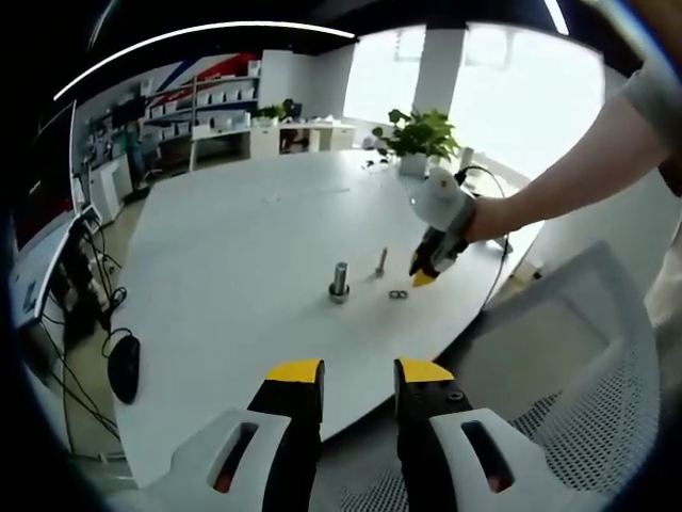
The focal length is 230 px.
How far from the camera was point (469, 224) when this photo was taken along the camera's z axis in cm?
28.5

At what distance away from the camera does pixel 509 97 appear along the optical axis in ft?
5.28

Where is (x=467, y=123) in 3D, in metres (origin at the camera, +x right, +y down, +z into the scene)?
(1.377, -1.688, 2.160)

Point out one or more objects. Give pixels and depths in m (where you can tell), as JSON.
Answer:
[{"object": "potted plant", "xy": [419, 133], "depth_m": 0.882}, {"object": "stud", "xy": [339, 281], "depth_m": 0.340}, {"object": "mesh chair", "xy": [597, 405]}, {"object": "small bolt", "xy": [380, 267], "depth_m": 0.416}, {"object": "washers", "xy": [398, 294], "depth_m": 0.391}, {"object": "black mouse", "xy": [124, 368]}]

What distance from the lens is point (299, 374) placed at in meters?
0.09

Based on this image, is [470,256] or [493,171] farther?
[493,171]

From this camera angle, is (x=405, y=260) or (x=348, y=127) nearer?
(x=405, y=260)

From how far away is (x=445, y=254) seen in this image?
1.035ft

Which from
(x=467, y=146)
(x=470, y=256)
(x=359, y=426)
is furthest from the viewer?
(x=467, y=146)

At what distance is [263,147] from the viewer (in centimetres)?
261.4

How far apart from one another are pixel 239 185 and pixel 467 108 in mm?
2748

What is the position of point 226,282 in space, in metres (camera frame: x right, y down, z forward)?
(-0.233, 0.039, 0.360)

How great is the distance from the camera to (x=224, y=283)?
35.6 cm

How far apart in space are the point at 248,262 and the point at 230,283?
6.2cm

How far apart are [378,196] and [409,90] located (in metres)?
3.32

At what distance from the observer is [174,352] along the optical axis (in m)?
0.23

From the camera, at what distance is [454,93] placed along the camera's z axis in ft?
6.65

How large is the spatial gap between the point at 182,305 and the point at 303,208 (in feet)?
1.35
